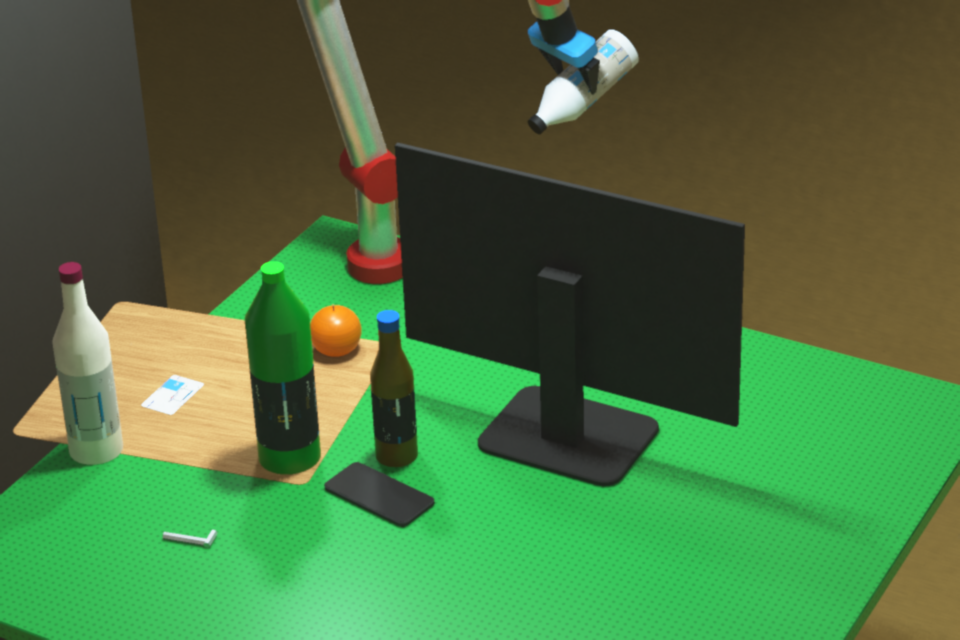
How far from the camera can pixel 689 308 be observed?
10.650 feet

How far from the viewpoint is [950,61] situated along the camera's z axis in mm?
5766

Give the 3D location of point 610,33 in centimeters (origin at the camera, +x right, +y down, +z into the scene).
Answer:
(20.6, -45.3, 390.1)

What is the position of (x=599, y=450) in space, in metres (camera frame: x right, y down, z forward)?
(0.166, 0.181, 3.427)

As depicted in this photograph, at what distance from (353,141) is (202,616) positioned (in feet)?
2.79

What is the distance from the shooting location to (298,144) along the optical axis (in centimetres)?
553.5

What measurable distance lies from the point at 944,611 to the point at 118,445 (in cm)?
147.8

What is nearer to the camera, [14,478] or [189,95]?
[14,478]

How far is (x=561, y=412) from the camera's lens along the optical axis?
341.2 centimetres

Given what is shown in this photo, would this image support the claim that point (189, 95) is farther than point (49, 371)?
Yes

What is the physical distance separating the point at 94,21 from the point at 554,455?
3.594ft

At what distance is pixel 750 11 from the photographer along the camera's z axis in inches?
236.91

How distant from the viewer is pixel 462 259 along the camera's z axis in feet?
11.13

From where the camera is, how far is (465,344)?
346.9 centimetres

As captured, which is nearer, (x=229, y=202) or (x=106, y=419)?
(x=106, y=419)

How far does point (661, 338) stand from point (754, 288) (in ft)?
5.62

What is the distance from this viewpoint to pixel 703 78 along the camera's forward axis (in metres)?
5.74
